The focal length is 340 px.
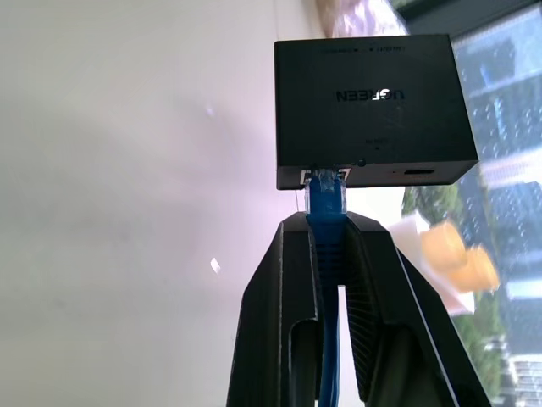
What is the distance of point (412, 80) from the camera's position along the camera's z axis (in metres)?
0.099

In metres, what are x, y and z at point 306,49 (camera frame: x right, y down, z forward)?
(0.013, -0.048, 0.105)

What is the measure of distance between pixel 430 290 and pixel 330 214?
0.033 meters

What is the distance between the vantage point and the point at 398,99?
0.321 feet

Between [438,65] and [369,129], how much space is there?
0.031 metres

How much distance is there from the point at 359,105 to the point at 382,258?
0.050 meters

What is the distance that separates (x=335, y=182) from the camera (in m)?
0.096

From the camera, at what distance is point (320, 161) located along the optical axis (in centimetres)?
9.4

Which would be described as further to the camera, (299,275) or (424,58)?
(424,58)

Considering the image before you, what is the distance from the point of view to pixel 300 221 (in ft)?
0.294

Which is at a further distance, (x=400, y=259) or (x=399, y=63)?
(x=399, y=63)

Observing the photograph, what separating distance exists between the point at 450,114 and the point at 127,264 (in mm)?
134

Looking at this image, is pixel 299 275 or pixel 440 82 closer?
pixel 299 275

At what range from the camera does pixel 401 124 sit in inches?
3.77

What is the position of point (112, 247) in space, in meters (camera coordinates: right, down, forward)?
(-0.065, 0.019, 0.140)

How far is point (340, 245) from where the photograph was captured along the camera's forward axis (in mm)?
91

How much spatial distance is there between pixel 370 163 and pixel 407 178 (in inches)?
0.68

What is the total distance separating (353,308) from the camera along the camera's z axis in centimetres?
7.6

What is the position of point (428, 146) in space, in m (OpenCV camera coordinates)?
(0.046, -0.016, 0.094)

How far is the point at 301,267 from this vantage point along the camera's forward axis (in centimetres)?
6.9
